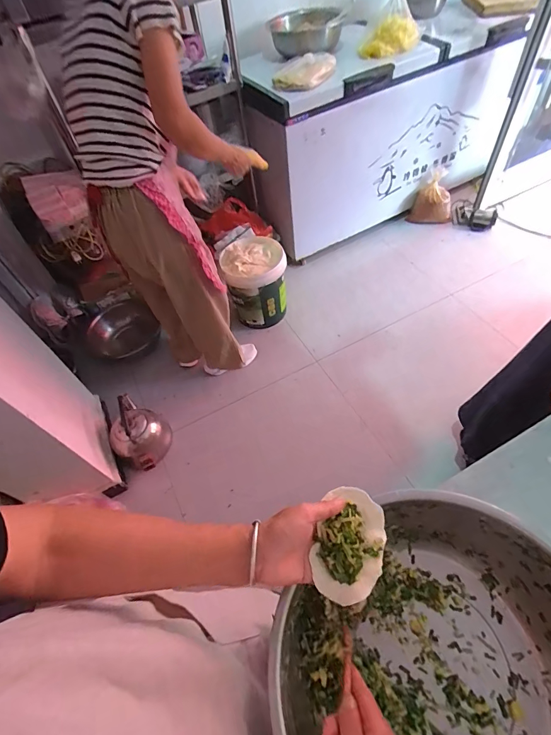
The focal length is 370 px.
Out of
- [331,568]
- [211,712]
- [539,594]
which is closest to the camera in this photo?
[211,712]

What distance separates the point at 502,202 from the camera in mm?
2085

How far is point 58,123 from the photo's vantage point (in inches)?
57.41

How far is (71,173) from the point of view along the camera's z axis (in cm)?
151.0

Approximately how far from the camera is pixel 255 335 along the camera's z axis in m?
1.839

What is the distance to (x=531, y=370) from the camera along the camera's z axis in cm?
93.5

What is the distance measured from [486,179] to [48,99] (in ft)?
6.569

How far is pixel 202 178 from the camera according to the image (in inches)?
68.85

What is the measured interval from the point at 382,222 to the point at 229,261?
1.002m

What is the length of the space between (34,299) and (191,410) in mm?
951

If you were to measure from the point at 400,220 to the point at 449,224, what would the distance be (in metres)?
0.272

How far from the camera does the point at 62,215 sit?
5.019 feet

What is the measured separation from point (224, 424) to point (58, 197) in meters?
1.162

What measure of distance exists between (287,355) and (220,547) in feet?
4.609

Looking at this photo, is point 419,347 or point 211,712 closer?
point 211,712

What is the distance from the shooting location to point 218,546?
38.3 cm

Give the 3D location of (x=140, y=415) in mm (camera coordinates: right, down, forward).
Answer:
(-534, 188, 1462)

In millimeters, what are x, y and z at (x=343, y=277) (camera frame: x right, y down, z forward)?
(365, -487, 1996)

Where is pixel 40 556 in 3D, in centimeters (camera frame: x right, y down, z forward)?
(-20.1, 16.2, 31.7)

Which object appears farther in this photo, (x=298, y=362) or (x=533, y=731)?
(x=298, y=362)

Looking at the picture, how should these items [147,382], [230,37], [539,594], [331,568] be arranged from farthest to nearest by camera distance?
[147,382] > [230,37] > [539,594] > [331,568]

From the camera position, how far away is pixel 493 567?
21.02 inches

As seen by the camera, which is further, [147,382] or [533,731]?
[147,382]
